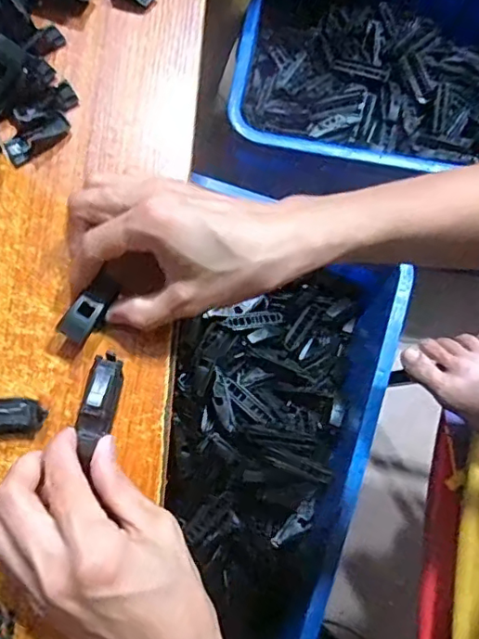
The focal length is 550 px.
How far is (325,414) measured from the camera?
67.9cm

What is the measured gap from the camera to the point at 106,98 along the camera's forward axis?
0.343m

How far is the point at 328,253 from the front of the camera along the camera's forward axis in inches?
11.14

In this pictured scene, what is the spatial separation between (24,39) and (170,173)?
127mm

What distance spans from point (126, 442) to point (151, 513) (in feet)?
0.161

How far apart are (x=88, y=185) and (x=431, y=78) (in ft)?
2.098

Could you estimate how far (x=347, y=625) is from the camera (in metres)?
0.833

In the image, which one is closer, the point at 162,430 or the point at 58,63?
the point at 162,430

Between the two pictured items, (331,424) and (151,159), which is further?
(331,424)

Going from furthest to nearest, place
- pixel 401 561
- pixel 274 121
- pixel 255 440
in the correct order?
pixel 401 561 → pixel 274 121 → pixel 255 440

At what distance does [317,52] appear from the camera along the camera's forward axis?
2.517 feet

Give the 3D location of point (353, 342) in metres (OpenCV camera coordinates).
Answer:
(0.140, 0.029, 0.734)

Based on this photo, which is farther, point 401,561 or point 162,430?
point 401,561

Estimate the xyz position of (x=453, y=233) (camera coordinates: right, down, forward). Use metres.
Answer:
(0.111, -0.046, 0.313)

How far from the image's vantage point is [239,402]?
0.653 m

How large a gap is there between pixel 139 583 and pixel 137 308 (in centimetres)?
13.0

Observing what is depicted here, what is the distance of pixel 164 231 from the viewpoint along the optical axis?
0.259 metres

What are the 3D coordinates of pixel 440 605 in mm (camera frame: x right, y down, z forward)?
(187, 272, 562)

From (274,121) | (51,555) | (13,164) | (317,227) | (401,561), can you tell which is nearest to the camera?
(51,555)

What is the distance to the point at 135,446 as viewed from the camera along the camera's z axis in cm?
29.2

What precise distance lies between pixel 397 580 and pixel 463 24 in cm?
85.4

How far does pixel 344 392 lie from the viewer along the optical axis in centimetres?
69.2

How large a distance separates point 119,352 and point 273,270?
9.9 cm
